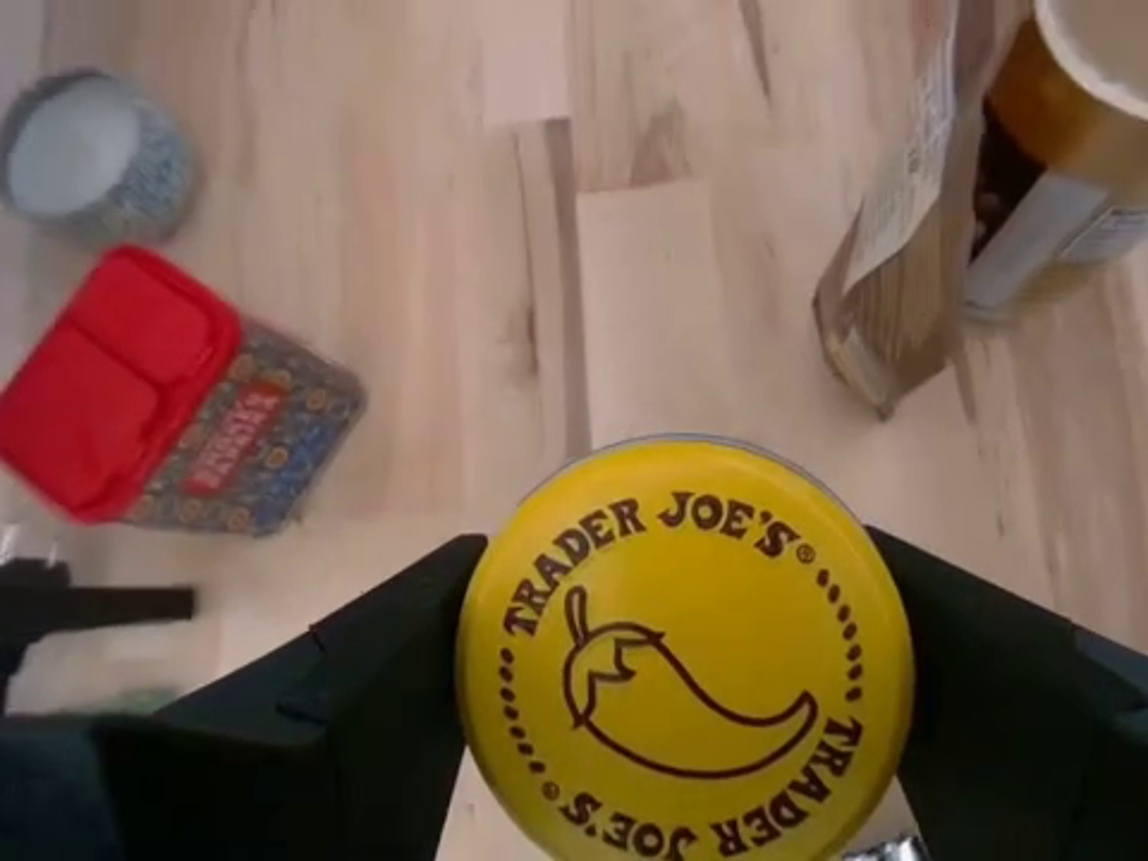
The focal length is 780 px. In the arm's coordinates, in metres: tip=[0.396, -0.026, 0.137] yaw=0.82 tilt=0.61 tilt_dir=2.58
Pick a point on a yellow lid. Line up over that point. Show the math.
Yellow lid: at (682, 646)
Going straight down, the gripper lands at: (671, 573)
Gap right in the image ≈ 0.002 m
Gap up in the image ≈ -0.010 m
Image right, in the arm's axes = (cos(yaw), sin(yaw)) = (cos(0.82), sin(0.82)) = (0.682, 0.731)
Image up, in the arm's axes = (-sin(yaw), cos(yaw)) = (-0.731, 0.682)
Move = gap right × image right + gap up × image up = 0.002 × (0.682, 0.731) + (-0.010) × (-0.731, 0.682) = (0.009, -0.005) m
Goal = tip + move = (0.396, -0.026) + (0.009, -0.005) = (0.405, -0.031) m
Distance to move = √(0.009² + (-0.005)²) = 0.010 m
Lined up to begin with (within 0.02 m)? 0.010 < 0.02, so yes
